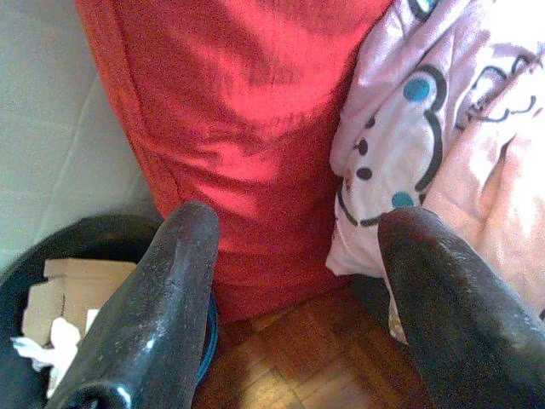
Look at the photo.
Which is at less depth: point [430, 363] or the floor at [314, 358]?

Point [430, 363]

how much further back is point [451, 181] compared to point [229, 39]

Approximately 78 millimetres

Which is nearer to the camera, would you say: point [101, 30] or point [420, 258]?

Point [420, 258]

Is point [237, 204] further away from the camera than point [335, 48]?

Yes

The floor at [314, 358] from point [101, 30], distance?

Approximately 623 millimetres

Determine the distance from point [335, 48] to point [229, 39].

Approximately 131 millimetres

